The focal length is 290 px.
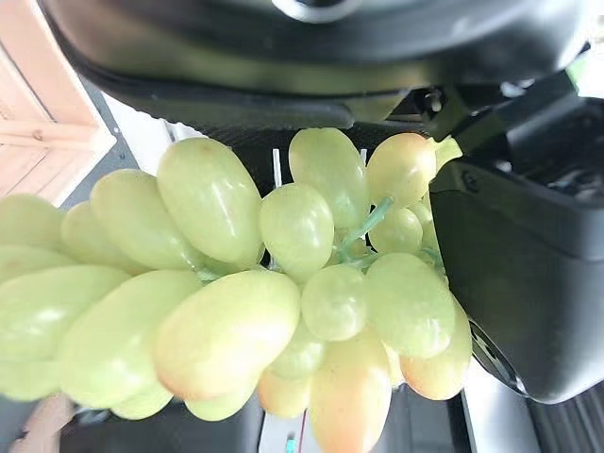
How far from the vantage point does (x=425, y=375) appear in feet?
0.319

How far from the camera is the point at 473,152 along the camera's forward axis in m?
0.066

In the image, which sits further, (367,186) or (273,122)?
(367,186)

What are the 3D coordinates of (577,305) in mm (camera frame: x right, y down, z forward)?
(58, 15, 65)

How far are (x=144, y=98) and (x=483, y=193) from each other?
0.255 feet

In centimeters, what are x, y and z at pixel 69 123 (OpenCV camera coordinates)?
(-31.3, -14.4, 36.7)

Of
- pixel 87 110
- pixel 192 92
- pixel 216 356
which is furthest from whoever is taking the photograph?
pixel 87 110

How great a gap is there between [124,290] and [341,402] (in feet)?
0.283

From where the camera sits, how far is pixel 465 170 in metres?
0.068

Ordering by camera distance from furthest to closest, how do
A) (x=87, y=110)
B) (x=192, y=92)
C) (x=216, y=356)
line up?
(x=87, y=110) > (x=216, y=356) > (x=192, y=92)

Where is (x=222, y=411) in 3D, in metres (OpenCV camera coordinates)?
(-0.033, 0.061, 0.101)

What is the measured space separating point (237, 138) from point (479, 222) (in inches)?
3.71

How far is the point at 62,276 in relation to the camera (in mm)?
77

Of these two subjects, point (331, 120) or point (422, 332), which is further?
point (422, 332)

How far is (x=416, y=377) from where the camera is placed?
100mm

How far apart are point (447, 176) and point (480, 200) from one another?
0.40 inches

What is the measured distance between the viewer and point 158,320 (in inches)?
3.05

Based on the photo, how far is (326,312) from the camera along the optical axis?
0.089 metres

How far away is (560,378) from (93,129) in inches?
19.56

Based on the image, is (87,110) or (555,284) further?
(87,110)

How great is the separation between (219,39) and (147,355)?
2.97 inches

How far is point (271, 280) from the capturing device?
86 mm

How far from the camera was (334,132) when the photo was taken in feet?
0.318
